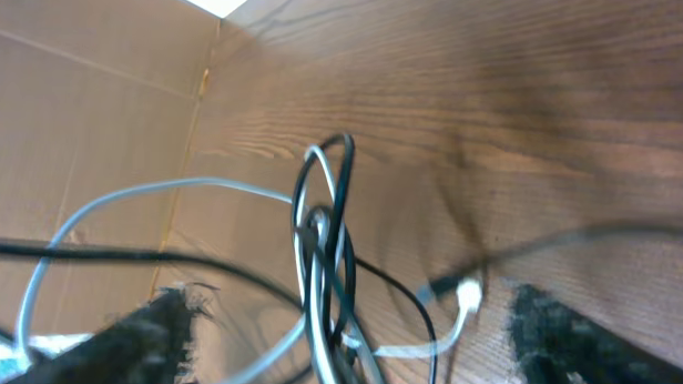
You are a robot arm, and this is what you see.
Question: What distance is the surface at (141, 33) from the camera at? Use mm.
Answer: around 797 millimeters

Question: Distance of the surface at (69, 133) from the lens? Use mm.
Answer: around 739 millimeters

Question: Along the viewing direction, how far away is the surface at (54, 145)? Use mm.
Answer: around 728 millimeters

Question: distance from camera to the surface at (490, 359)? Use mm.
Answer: around 240 millimeters

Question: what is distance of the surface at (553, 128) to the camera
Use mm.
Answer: around 238 millimeters

